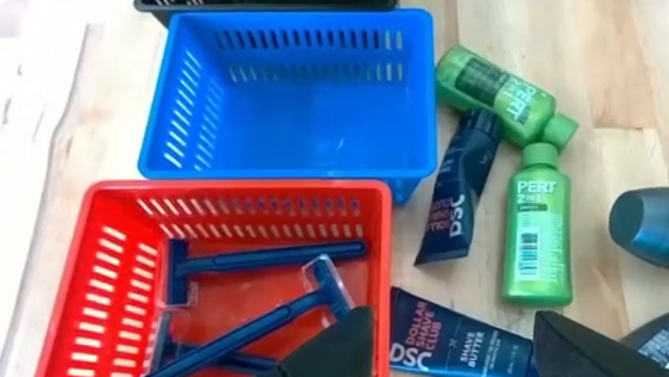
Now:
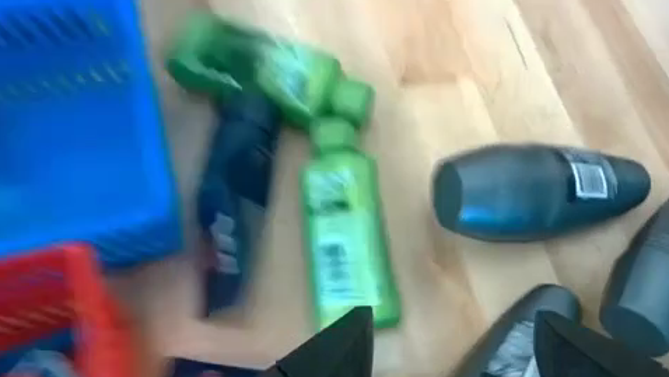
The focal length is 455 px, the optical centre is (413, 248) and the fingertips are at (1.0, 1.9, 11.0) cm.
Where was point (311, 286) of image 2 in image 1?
[507, 260]
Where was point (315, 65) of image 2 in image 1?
[539, 100]
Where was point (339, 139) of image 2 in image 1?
[546, 159]
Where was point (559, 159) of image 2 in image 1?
out of view
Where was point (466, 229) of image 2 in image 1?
[635, 248]
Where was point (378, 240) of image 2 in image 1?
[564, 238]
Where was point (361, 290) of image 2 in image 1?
[546, 272]
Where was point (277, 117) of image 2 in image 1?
[501, 133]
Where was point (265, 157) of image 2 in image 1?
[489, 160]
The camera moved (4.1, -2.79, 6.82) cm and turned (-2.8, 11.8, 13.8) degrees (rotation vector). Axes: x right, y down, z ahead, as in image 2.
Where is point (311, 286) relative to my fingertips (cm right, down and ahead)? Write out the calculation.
In image 1: (507, 260)
Lens distortion: small
Corrected for the turn = (507, 260) rotated by (2.8, -11.8, -13.8) degrees = (410, 227)
Shift in x = 410 - 311 = 99 px
Pixels from centre = 410 - 413 = -3 px
Depth = (focal length · move right - pixels from centre · move ahead) / shift = (455 · 4.1 - (-3) · 6.82) / 99 = (1865.5 - (-20.46)) / 99 = 1885.96 / 99 = 19.1 cm
Right of the camera = (x - centre x) · depth / focal length = (311 - 413) · 19.1 / 455 = -4.3 cm
Down from the camera = (y - centre y) · depth / focal length = (286 - 248) · 19.1 / 455 = 1.6 cm
Offset = (right, down, depth) - fingertips = (-4.3, 1.6, 19.1) - (1.0, 1.9, 11.0) = (-5.3, -0.3, 8.1) cm
If I closed now, would that point be between the fingertips? no
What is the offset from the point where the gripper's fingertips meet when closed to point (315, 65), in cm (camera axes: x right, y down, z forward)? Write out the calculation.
In image 1: (539, 100)
Lens distortion: small
Corrected for the turn = (539, 100) rotated by (2.8, -11.8, -13.8) degrees = (404, 65)
Shift in x = 404 - 315 = 89 px
Pixels from centre = 404 - 413 = -9 px
Depth = (focal length · move right - pixels from centre · move ahead) / shift = (455 · 4.1 - (-9) · 6.82) / 89 = (1865.5 - (-61.38)) / 89 = 1926.88 / 89 = 21.7 cm
Right of the camera = (x - centre x) · depth / focal length = (315 - 413) · 21.7 / 455 = -4.7 cm
Down from the camera = (y - centre y) · depth / focal length = (65 - 248) · 21.7 / 455 = -8.7 cm
Offset = (right, down, depth) - fingertips = (-4.7, -8.7, 21.7) - (1.0, 1.9, 11.0) = (-5.7, -10.6, 10.7) cm
If I closed now, would that point be between the fingertips? no
